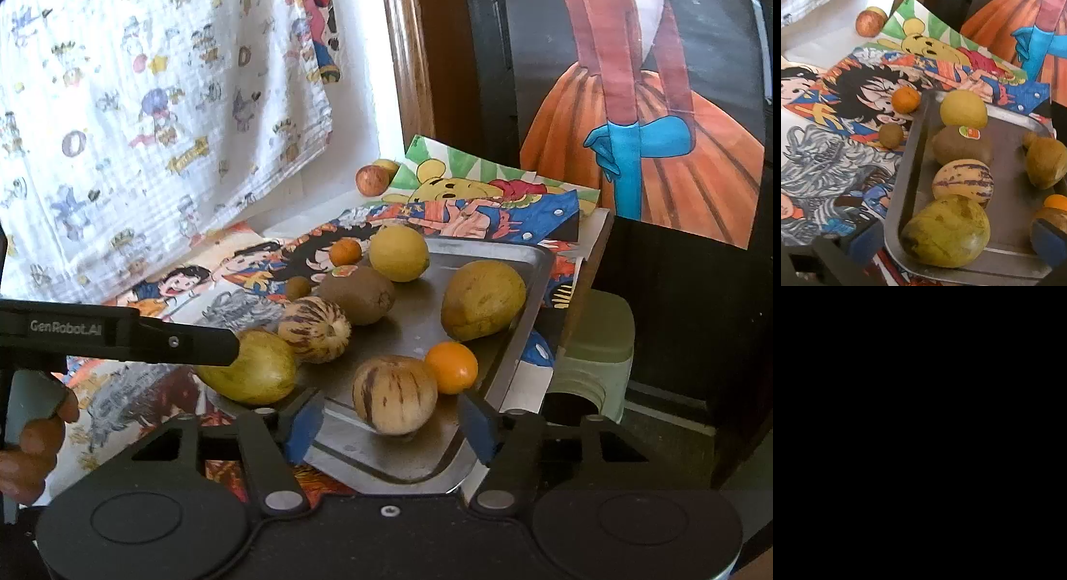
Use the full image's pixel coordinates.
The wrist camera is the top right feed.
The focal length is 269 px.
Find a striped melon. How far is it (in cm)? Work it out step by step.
Position in the image: (963, 182)
Endpoints: (935, 176), (993, 185)
Apparent span = sqrt((993 - 935)^2 + (185 - 176)^2) = 59 px
Actual span: about 5.0 cm
Distance = focal length * actual span / apparent span = 269 * 5.0 / 59 = 22.8 cm
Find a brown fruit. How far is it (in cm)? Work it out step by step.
Position in the image: (890, 135)
Endpoints: (878, 136), (904, 136)
Apparent span = 904 - 878 = 26 px
Actual span: about 2.7 cm
Distance = focal length * actual span / apparent span = 269 * 2.7 / 26 = 27.9 cm
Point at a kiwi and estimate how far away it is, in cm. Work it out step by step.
Position in the image: (961, 146)
Endpoints: (931, 145), (990, 146)
Apparent span = sqrt((990 - 931)^2 + (146 - 145)^2) = 59 px
Actual span: about 5.9 cm
Distance = focal length * actual span / apparent span = 269 * 5.9 / 59 = 26.9 cm
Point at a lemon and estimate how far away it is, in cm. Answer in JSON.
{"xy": [963, 109], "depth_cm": 32.1}
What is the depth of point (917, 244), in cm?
15.6
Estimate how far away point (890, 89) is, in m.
0.38
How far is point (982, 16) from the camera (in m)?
0.78
